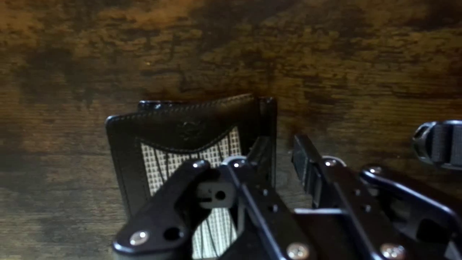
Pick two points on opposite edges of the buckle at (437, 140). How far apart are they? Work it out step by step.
True span ≈ 2.4 cm
Edge pixels: (437, 121), (437, 166)
Apparent span = 166 − 121 = 45 px
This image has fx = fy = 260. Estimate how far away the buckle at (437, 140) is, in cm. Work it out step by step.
Depth = focal length × true span / apparent span = 260 × 2.4 / 45 = 13.9 cm
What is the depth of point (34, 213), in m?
0.21
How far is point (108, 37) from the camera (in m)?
0.16
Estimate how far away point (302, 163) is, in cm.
15.4
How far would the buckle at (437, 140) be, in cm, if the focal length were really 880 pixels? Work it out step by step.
Depth = focal length × true span / apparent span = 880 × 2.4 / 45 = 46.9 cm
